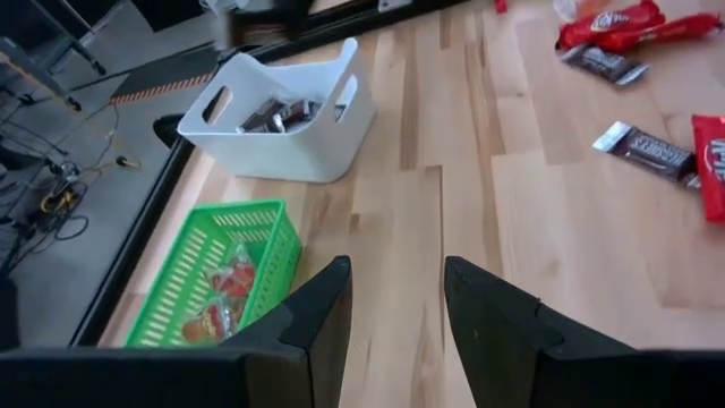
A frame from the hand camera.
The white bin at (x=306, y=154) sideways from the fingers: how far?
Left by 0.067 meters.
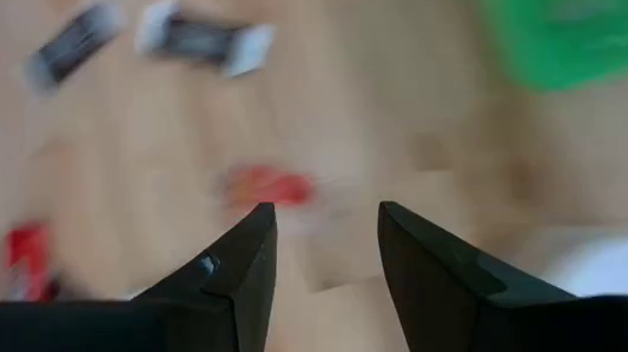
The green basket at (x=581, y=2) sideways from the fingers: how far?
Right by 0.122 meters.
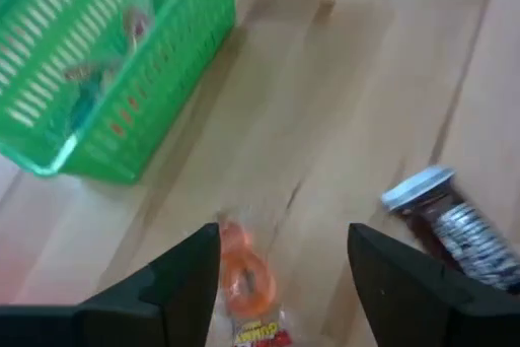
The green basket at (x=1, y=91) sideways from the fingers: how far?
Left by 0.159 meters.
